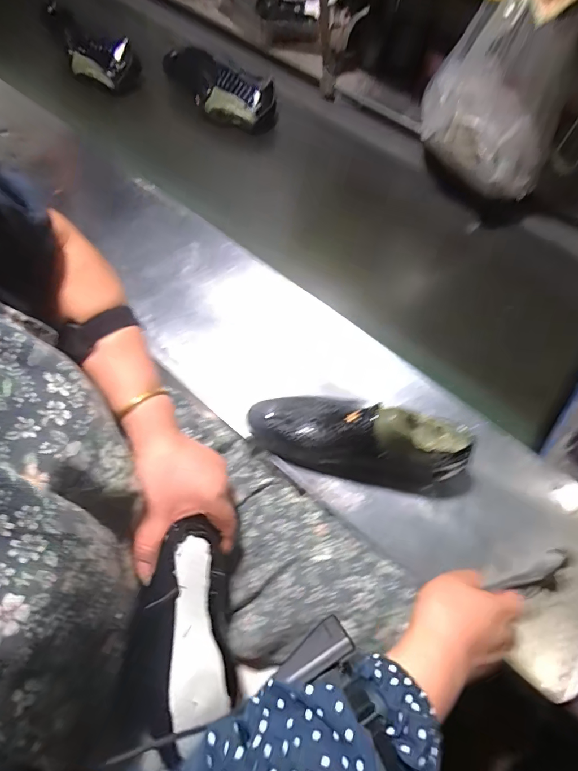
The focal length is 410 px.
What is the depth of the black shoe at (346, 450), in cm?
49.5
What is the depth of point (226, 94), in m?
0.79
